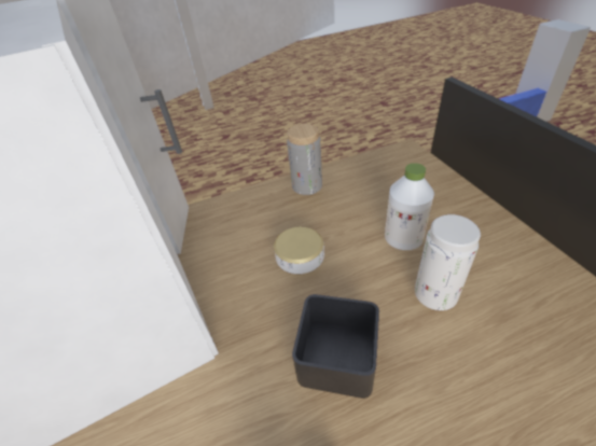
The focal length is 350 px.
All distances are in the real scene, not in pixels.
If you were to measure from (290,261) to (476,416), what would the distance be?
0.318 m

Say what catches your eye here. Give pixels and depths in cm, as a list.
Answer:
- can (299, 250): 58.3 cm
- bottle (409, 209): 55.1 cm
- jar (305, 158): 67.8 cm

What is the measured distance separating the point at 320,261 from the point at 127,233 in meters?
0.341

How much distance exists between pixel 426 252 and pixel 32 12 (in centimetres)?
48.7

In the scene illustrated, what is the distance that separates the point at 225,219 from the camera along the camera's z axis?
71.0 cm

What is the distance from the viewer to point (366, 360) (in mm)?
471

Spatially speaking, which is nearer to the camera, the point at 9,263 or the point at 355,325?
the point at 9,263

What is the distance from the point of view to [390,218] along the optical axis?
589 mm

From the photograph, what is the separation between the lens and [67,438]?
16.99 inches

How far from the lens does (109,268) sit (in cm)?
32.7

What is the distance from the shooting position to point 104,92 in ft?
1.451

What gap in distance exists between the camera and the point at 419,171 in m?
0.531

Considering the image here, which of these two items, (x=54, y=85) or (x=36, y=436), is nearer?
(x=54, y=85)

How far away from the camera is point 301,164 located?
0.688 metres

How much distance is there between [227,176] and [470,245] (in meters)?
2.184

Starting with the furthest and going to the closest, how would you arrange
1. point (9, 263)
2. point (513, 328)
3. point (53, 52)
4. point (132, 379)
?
point (513, 328) > point (132, 379) > point (9, 263) > point (53, 52)

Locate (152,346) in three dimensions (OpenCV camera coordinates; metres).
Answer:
(-0.172, 0.146, 0.417)

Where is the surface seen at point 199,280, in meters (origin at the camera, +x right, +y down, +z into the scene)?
(-0.166, 0.098, 0.599)
